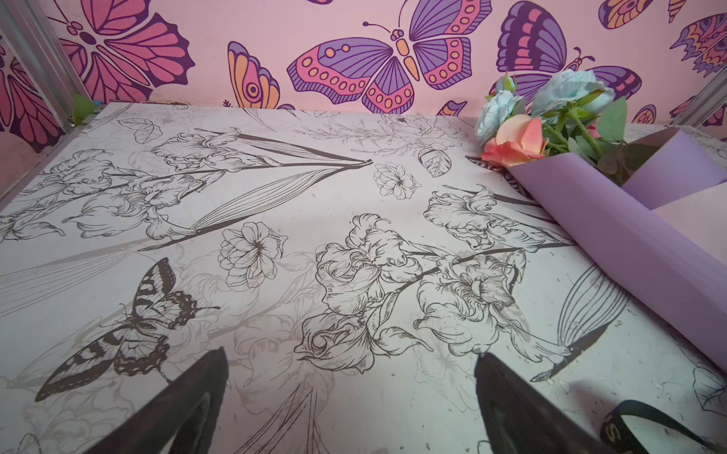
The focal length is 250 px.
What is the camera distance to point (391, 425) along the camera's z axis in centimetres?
14.6

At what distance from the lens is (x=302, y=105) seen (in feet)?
1.403

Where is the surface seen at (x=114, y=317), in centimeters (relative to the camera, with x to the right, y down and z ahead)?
(-15.4, 5.9, 16.8)

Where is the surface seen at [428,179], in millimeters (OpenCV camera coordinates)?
(97, -49, 313)

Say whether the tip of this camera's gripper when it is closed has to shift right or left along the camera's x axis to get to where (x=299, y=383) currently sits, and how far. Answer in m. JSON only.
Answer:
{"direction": "left", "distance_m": 0.029}

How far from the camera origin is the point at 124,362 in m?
0.152

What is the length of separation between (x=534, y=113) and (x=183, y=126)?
1.475ft

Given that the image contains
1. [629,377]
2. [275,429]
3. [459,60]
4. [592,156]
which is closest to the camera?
[275,429]

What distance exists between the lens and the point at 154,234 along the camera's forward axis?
0.701 ft

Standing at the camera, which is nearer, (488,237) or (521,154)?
(488,237)

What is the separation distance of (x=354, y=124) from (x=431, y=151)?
0.120 metres

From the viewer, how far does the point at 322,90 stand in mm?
418

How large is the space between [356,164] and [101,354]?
267 mm

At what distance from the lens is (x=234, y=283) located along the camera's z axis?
0.194 meters

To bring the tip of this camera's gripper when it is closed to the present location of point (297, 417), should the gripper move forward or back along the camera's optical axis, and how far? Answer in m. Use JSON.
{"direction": "forward", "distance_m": 0.050}

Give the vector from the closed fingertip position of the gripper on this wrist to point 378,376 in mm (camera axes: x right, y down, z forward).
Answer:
(20, 41, 69)

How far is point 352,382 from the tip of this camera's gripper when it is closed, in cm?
7.8

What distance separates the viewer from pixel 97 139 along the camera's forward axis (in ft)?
0.947

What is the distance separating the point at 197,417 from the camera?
8.1 cm

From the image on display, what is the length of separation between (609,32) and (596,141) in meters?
0.322

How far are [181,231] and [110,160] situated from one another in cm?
13.6

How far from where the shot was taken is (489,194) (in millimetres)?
306

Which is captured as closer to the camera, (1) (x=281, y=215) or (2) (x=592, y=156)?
(1) (x=281, y=215)

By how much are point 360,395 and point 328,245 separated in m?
0.110

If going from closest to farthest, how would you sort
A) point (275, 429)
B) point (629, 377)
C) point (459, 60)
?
point (275, 429)
point (629, 377)
point (459, 60)

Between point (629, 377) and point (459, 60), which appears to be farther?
point (459, 60)

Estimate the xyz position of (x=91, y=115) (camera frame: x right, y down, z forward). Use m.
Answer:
(-0.353, -0.137, 0.350)
